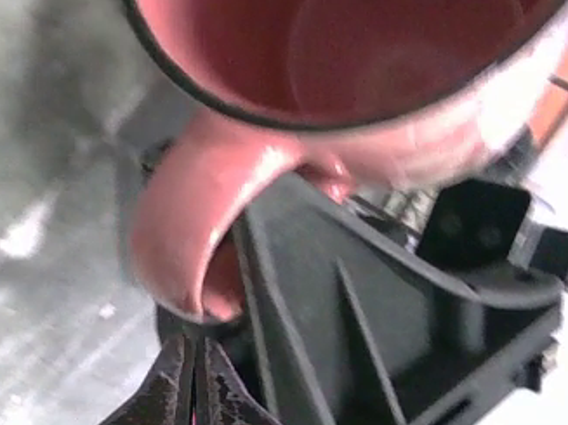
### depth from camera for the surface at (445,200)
286 millimeters

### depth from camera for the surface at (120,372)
291 millimeters

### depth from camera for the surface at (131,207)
217 millimeters

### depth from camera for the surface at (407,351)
192 millimeters

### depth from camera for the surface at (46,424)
250 millimeters

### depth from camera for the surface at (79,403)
270 millimeters

